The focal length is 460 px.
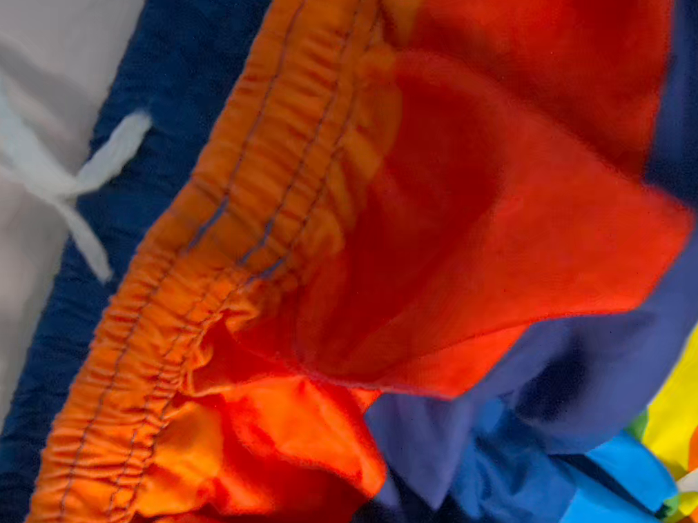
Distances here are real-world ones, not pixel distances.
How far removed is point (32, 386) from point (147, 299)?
3.6cm

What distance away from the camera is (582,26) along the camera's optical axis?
12.4 centimetres

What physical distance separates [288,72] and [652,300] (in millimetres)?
99

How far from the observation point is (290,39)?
4.84 inches

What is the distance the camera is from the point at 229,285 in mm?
114

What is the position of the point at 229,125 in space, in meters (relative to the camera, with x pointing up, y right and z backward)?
(0.030, -0.030, -0.119)

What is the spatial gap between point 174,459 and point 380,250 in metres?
0.072

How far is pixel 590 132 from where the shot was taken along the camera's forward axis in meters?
0.118

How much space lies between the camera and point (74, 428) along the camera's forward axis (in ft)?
0.322

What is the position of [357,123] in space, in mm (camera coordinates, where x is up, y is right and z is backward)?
(31, 1, -125)

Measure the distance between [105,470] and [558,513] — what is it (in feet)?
0.611

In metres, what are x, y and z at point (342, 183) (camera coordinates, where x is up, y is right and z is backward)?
(0.017, -0.003, -0.124)

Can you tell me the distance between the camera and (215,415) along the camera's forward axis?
4.79 inches

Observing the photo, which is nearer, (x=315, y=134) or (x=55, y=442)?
(x=55, y=442)

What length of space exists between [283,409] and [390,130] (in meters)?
0.077

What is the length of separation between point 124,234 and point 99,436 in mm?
46

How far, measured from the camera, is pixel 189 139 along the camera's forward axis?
0.395 feet

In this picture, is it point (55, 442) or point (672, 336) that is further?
point (672, 336)

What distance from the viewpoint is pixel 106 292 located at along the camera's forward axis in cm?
11.0

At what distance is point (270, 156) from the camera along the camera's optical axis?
0.119 metres
